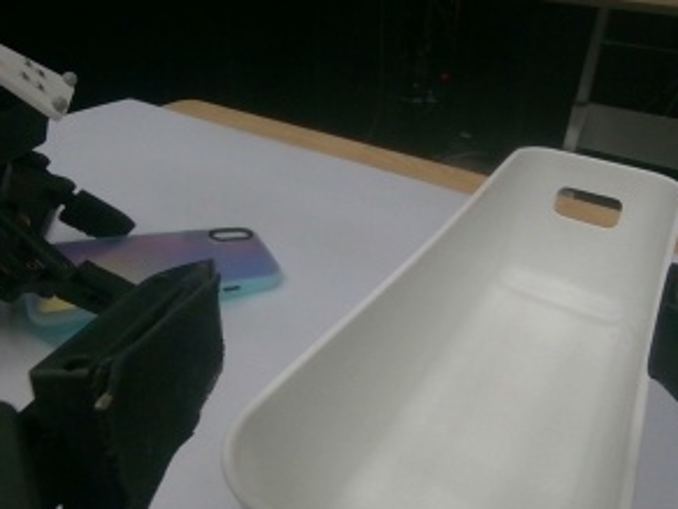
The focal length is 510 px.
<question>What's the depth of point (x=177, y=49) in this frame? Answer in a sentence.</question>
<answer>The estimated depth of point (x=177, y=49) from the camera is 153 cm.</answer>
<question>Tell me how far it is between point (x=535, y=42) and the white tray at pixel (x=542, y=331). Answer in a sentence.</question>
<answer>The distance from point (x=535, y=42) to the white tray at pixel (x=542, y=331) is 163 cm.</answer>
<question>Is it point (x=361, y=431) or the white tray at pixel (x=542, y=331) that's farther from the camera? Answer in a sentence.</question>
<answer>Ranking point (x=361, y=431) and the white tray at pixel (x=542, y=331) by depth, the farther comes out as the white tray at pixel (x=542, y=331).</answer>
